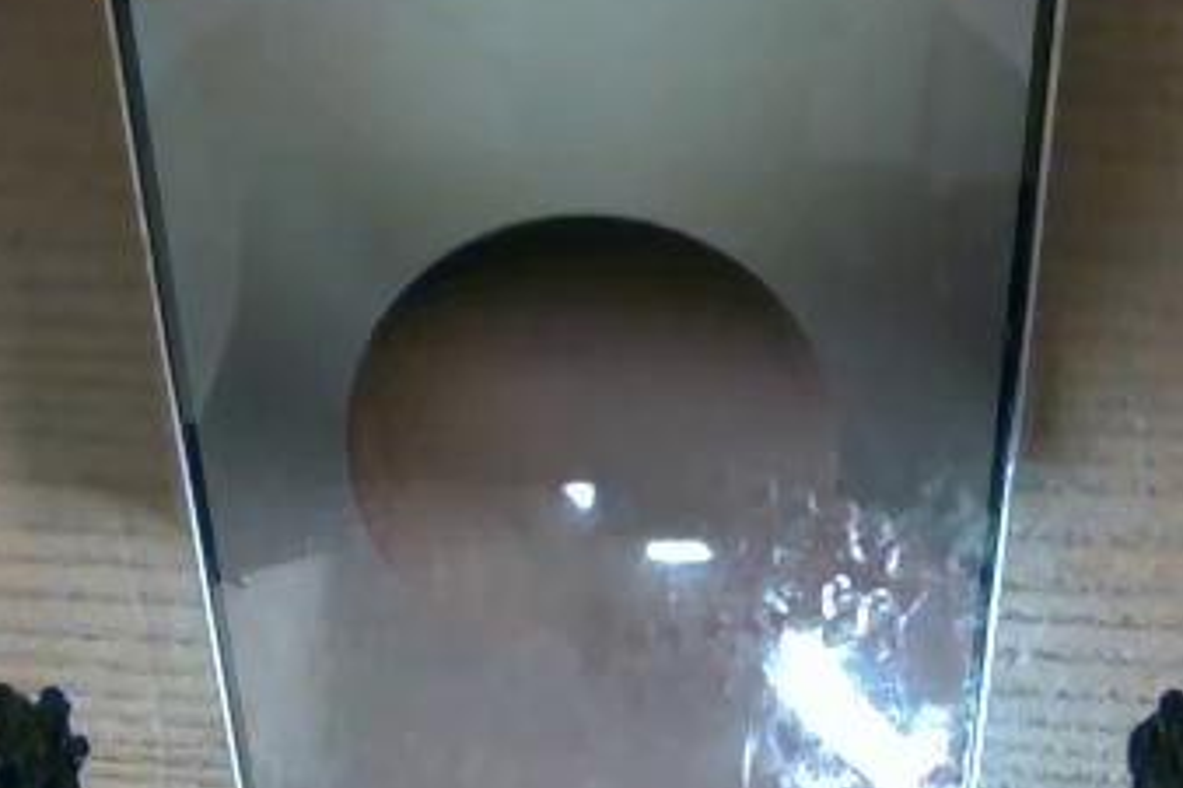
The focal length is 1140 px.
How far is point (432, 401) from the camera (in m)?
0.110
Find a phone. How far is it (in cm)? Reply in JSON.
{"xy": [589, 113], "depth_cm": 10.0}
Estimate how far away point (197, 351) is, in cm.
11.0
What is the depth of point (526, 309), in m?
0.106
